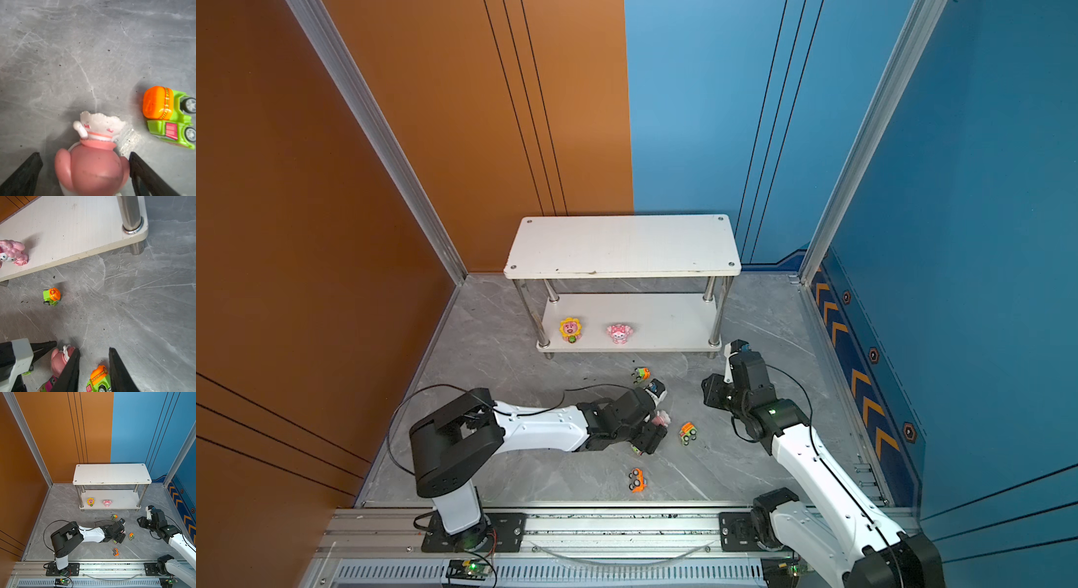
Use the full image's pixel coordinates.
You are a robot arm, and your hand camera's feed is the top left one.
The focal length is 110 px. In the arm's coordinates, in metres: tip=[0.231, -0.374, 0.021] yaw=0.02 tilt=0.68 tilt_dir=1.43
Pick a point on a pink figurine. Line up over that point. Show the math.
Pink figurine: pixel (92, 166)
Spot straight below the gripper: (83, 159)
Error right in the image ≈ 0.002 m
Error up in the image ≈ 0.004 m
Image right, in the arm's axes = (cos(yaw), sin(yaw)) = (cos(0.02), sin(0.02)) = (1.000, 0.020)
Image up, in the arm's axes = (-sin(yaw), cos(yaw)) = (-0.020, 1.000)
Move = error right × image right + error up × image up = 0.002 × (1.000, 0.020) + 0.004 × (-0.020, 1.000) = (0.002, 0.004) m
Target = tip + move = (0.231, -0.374) + (0.002, 0.004) = (0.233, -0.370) m
Distance to move = √(0.002² + 0.004²) = 0.004 m
Already lined up (within 0.02 m)? 0.004 < 0.02, so yes
